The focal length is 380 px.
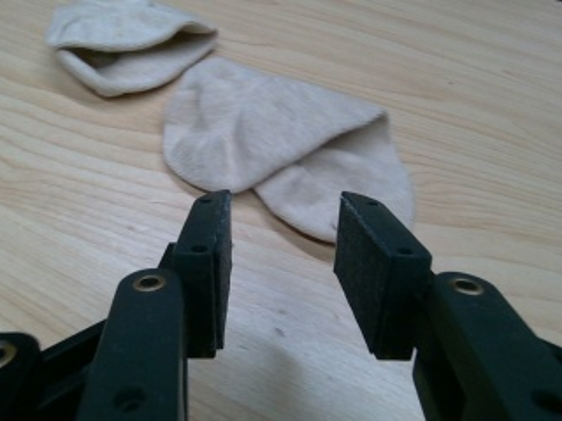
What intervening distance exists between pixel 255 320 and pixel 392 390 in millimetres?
51

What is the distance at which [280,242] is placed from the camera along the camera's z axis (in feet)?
0.519

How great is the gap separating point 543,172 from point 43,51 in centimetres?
29.0

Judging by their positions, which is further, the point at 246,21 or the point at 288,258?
the point at 246,21

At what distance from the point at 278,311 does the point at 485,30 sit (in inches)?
11.91

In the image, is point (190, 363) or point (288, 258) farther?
point (288, 258)

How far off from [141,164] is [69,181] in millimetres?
32

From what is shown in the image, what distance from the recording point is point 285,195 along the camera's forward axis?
0.170m

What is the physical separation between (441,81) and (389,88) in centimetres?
4.1

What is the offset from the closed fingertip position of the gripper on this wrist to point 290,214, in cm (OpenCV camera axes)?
(0.3, -0.5, 5.2)

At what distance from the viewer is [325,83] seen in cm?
23.6

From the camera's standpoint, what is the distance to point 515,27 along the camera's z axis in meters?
0.330

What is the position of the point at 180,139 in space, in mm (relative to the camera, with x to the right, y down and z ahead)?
(-48, -33, 176)

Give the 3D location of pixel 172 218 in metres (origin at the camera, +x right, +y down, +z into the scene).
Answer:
(-0.045, 0.003, 0.156)

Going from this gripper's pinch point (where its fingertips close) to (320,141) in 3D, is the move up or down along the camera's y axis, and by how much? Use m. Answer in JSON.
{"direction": "up", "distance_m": 0.037}

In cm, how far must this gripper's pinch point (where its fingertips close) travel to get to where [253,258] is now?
4.2

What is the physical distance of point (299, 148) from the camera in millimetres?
167

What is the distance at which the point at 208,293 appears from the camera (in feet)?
0.240

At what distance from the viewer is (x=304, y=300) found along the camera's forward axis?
0.144 meters

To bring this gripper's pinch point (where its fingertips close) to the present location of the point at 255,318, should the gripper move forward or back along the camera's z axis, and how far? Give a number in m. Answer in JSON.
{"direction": "forward", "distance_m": 0.024}

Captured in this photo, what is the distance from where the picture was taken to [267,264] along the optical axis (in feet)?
0.495

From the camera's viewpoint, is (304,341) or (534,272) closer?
(304,341)

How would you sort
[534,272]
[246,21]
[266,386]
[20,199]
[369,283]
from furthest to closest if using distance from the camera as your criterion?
[246,21] > [534,272] > [20,199] > [266,386] > [369,283]

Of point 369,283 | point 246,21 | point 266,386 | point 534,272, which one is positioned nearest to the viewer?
point 369,283

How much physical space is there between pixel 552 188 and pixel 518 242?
1.99 inches

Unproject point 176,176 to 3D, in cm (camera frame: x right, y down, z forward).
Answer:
(-4.8, -1.6, 17.1)

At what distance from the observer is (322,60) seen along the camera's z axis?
0.252 meters
